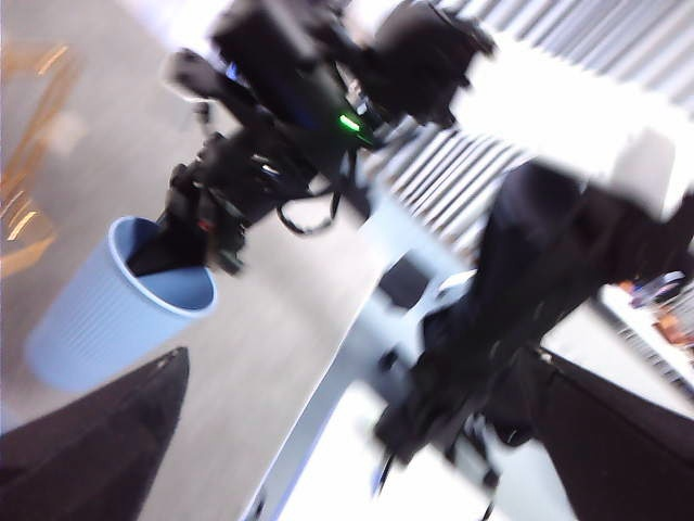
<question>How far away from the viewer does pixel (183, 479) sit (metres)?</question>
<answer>0.42 metres</answer>
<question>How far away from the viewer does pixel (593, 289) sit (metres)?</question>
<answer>0.44 metres</answer>
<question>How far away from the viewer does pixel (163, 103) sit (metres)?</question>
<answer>0.80 metres</answer>
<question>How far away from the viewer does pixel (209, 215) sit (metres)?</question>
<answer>0.35 metres</answer>
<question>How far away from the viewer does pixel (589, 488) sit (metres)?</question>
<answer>0.10 metres</answer>
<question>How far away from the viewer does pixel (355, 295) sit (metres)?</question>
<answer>0.79 metres</answer>
